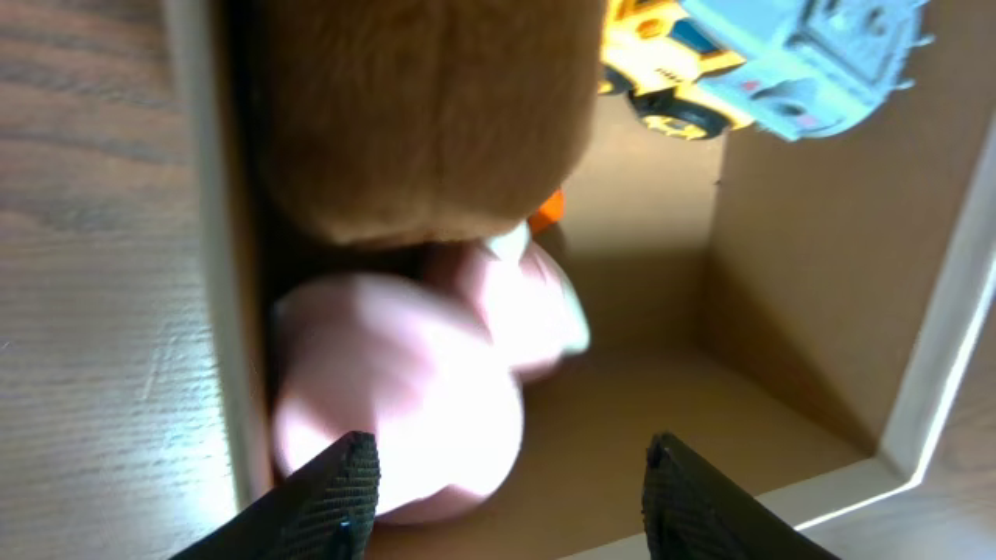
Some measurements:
Relative to where the gripper currently aims, the brown plush toy at (427, 94) lies 12 mm to the left and 63 mm up.
The forward offset of the brown plush toy at (427, 94) from the gripper's fingertips along the approach axis is 22 mm.
